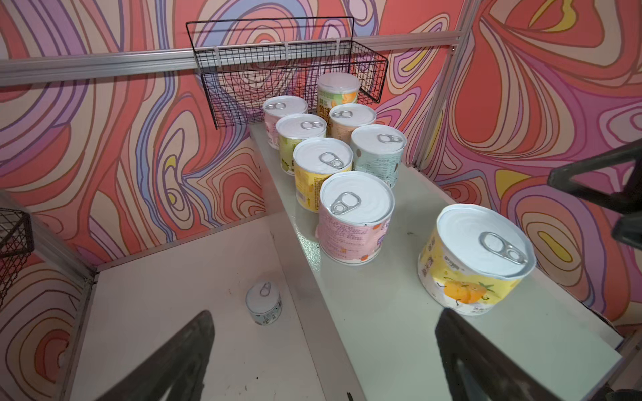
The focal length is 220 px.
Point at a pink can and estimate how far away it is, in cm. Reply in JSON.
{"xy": [357, 199], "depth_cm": 22.6}
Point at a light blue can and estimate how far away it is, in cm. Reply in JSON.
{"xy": [378, 142], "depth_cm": 30.4}
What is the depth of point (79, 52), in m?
0.405
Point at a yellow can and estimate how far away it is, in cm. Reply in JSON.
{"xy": [478, 254], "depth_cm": 18.2}
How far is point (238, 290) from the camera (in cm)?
57.9
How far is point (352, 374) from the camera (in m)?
0.183
